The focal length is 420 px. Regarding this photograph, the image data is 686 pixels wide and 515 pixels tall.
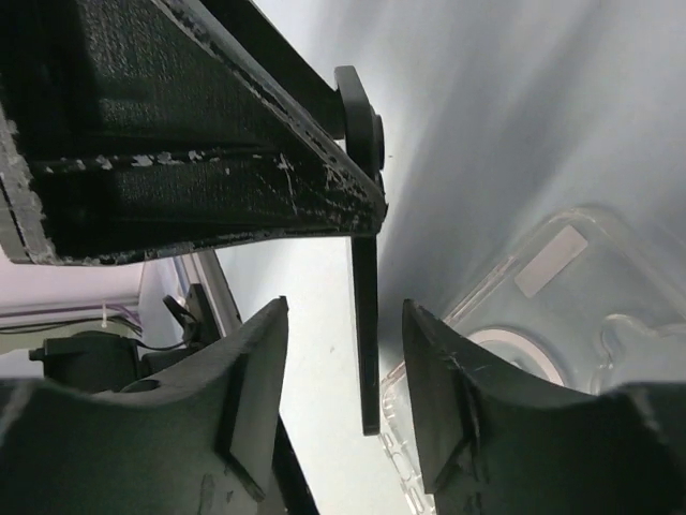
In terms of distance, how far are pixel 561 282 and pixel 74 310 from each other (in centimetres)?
76.9

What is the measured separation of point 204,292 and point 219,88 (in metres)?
0.390

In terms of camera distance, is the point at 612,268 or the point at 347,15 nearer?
the point at 612,268

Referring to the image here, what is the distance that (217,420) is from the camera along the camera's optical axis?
69 mm

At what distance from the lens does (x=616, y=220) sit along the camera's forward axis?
0.135m

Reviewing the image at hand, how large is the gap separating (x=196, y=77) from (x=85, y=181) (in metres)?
0.035

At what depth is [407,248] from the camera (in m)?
0.211

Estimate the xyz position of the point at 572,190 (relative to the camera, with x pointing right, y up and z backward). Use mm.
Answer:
(79, 25, -147)

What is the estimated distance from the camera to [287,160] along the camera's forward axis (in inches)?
3.99

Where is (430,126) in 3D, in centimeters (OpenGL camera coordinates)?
(3.9, 6.4, -19.8)

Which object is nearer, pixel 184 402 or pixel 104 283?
pixel 184 402

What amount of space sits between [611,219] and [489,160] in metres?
0.054

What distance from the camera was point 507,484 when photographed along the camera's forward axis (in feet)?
0.200

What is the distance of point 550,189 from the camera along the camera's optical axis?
6.02 inches

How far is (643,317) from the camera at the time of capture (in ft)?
0.425

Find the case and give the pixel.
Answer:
(536,322)

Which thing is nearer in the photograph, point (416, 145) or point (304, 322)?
point (416, 145)

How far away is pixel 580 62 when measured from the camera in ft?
0.472
